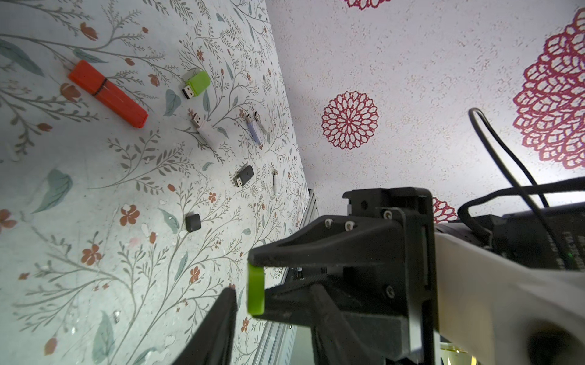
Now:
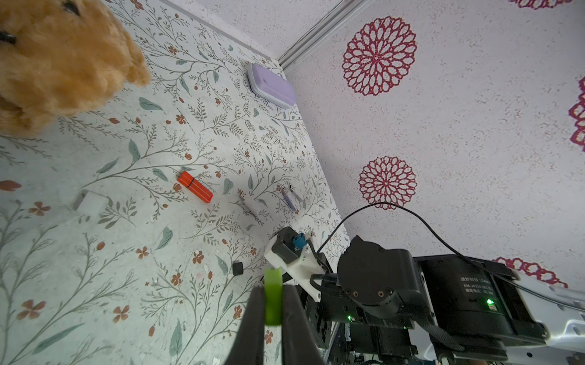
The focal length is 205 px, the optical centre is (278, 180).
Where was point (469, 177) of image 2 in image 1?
[424, 124]
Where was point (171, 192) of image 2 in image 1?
[55, 100]
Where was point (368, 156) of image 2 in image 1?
[338, 88]
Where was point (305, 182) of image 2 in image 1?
[270, 110]
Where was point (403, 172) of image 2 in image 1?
[368, 111]
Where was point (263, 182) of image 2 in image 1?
[223, 103]
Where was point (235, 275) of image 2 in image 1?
[190, 231]
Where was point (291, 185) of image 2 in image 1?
[256, 113]
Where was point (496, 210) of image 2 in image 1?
[434, 157]
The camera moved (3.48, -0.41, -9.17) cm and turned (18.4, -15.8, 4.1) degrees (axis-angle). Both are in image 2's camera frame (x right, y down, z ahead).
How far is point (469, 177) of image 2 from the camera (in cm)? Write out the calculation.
Same point in image 1: (424, 124)
Lens distortion: small
Without the rotation = (424, 124) rotated by (-18.4, 15.8, -4.1) degrees = (518, 171)
Disparity in x = 518 - 469 = 49 px
Pixels from centre = 518 - 278 = 240 px
Depth = (focal length * move right - pixels from centre * move ahead) / disparity = (205 * 3.48 - 240 * (-9.17)) / 49 = (713.4 - (-2200.8)) / 49 = 2914.2 / 49 = 59.5 cm
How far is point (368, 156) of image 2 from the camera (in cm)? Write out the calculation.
Same point in image 1: (338, 88)
Lens distortion: small
Without the rotation = (338, 88) rotated by (-18.4, 15.8, -4.1) degrees = (393, 147)
Disparity in x = 393 - 368 = 25 px
Pixels from centre = 393 - 278 = 115 px
Depth = (focal length * move right - pixels from centre * move ahead) / disparity = (205 * 3.48 - 115 * (-9.17)) / 25 = (713.4 - (-1054.55)) / 25 = 1767.95 / 25 = 70.7 cm
